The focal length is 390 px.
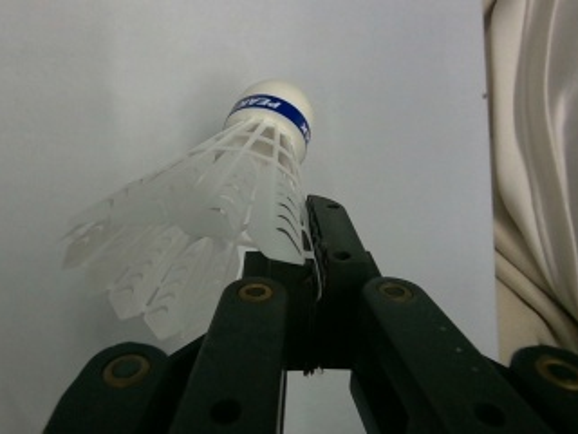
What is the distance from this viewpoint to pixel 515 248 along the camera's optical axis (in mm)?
253

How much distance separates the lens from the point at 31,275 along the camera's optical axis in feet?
0.48

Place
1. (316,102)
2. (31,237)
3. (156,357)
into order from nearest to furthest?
(156,357)
(31,237)
(316,102)

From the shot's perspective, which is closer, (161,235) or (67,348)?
(161,235)

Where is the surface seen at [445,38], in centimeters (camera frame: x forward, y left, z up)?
(18.4, -7.2, 8.2)

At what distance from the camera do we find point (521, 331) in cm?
26.2

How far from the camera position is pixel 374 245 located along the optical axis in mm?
180

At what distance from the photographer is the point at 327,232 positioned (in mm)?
98

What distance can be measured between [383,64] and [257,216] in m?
0.12

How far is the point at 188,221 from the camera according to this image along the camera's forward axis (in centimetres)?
9.7

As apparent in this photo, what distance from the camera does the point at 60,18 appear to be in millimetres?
145

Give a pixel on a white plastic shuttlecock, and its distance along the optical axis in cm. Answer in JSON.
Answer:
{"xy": [232, 194], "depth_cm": 9.7}

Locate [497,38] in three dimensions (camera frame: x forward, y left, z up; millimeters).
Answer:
(238, -123, 105)

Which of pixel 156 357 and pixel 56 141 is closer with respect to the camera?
pixel 156 357

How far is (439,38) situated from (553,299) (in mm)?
184

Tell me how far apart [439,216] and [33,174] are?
174 millimetres

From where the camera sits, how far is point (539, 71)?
22.8 centimetres

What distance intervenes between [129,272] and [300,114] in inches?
2.78
